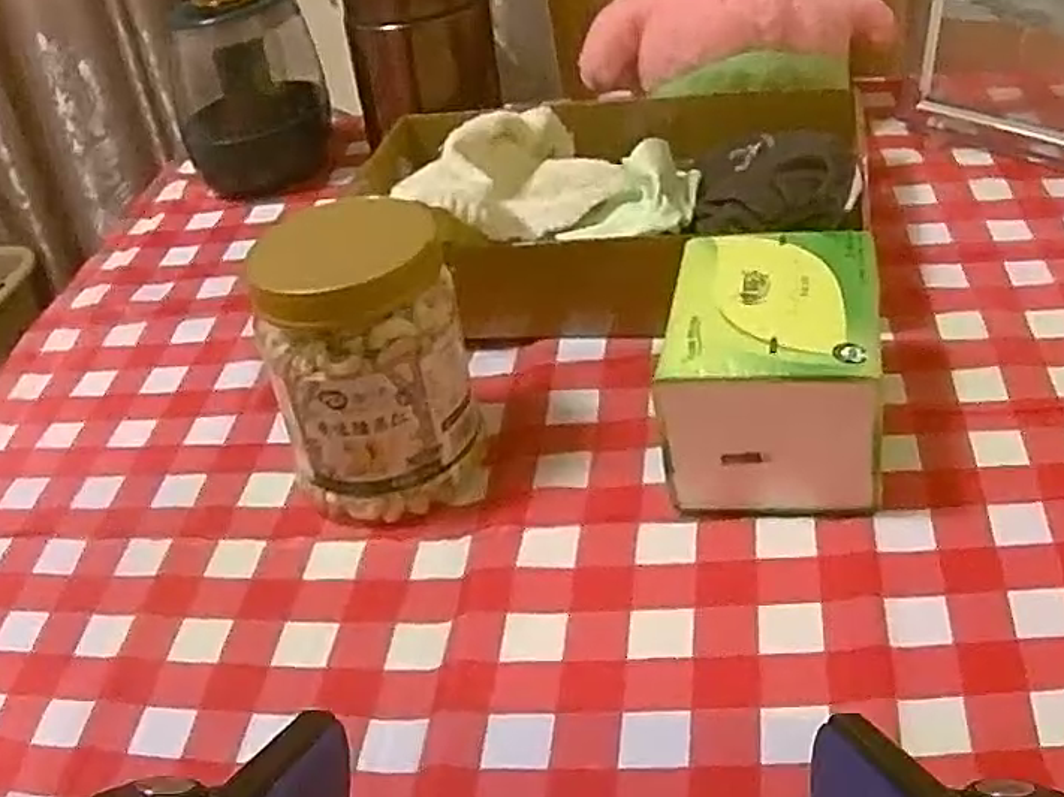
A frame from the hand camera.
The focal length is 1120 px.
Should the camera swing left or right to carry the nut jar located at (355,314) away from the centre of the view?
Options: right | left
right

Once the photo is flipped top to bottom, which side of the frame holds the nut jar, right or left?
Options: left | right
left

